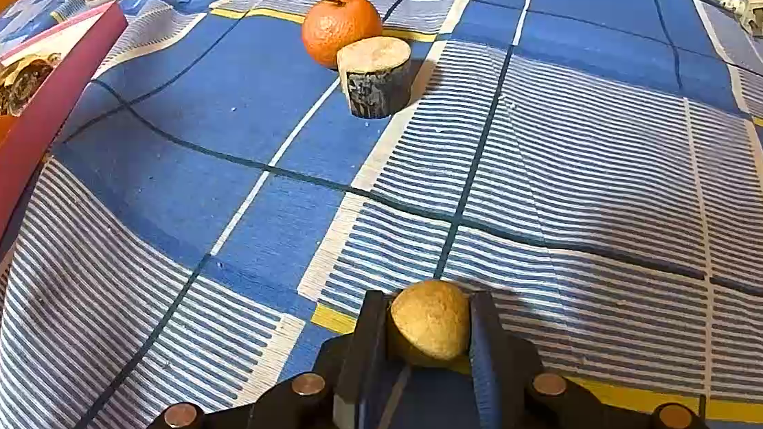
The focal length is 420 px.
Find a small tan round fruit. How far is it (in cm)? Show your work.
Location: (430, 314)
Edge pixels: (427, 280), (433, 361)
Size in the image = √((433 − 427)² + (361 − 280)²) = 81 px
Actual size ≈ 2.2 cm
Depth = focal length × actual size / size in the image = 420 × 2.2 / 81 = 11.4 cm
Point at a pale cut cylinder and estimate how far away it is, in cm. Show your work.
Location: (373, 66)
Edge pixels: (340, 84), (410, 71)
Size in the image = √((410 − 340)² + (84 − 71)²) = 71 px
Actual size ≈ 2.9 cm
Depth = focal length × actual size / size in the image = 420 × 2.9 / 71 = 17.2 cm
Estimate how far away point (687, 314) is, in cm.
11.3
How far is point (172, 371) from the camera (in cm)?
10.4
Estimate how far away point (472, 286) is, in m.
0.12
